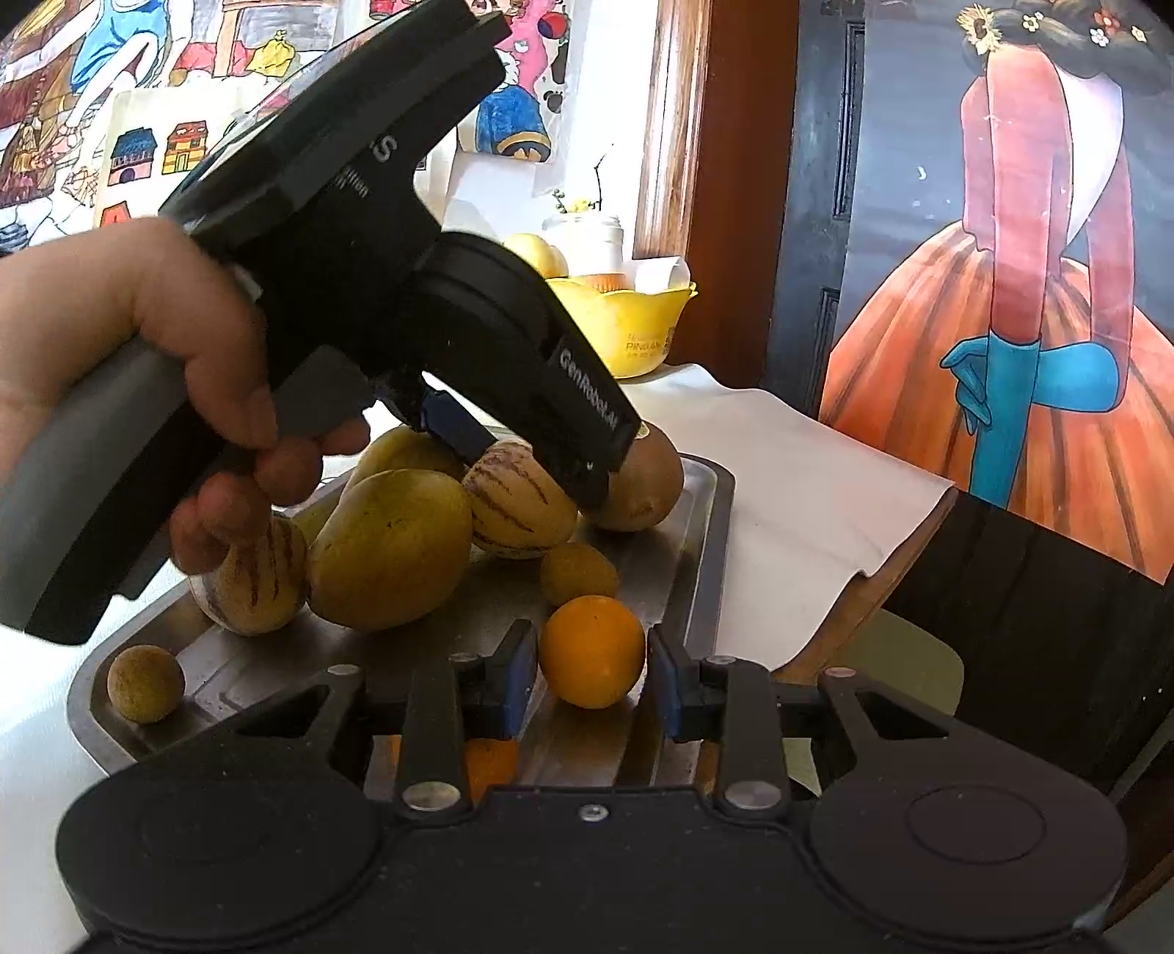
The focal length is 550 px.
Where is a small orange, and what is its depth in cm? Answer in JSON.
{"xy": [593, 641], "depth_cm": 13.2}
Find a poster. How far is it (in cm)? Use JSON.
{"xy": [1004, 352], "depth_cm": 52.6}
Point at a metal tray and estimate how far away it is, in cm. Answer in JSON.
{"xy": [670, 568], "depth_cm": 24.4}
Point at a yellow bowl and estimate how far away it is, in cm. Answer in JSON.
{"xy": [625, 326], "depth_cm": 47.8}
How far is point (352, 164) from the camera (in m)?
0.086
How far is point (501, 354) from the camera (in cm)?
12.1
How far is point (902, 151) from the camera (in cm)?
52.0
